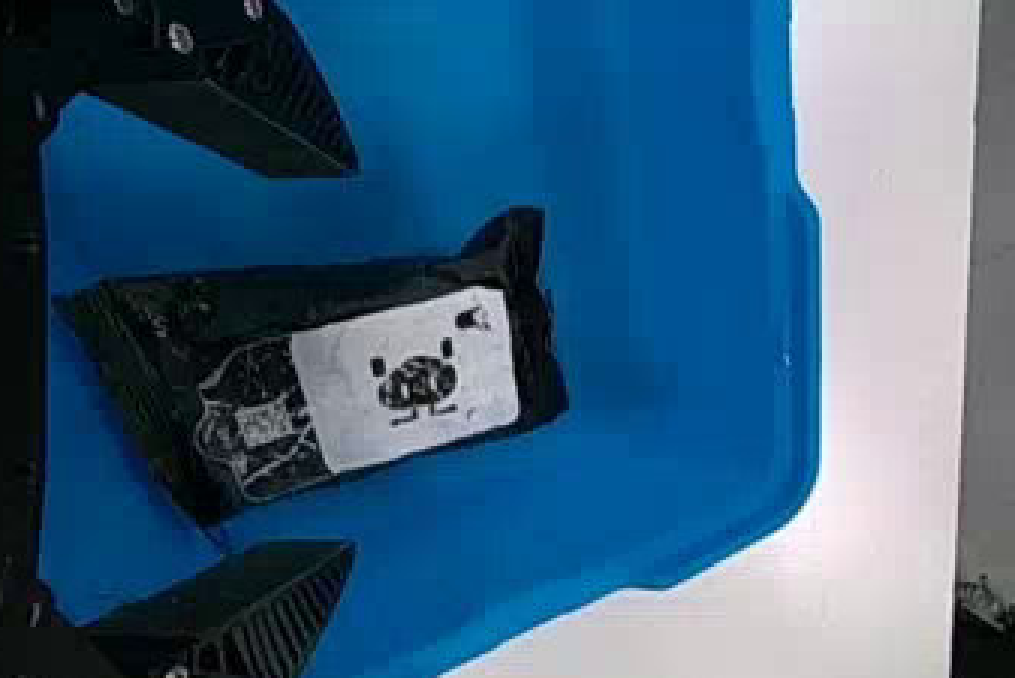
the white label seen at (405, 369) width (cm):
6.3
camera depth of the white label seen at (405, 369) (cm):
20.3
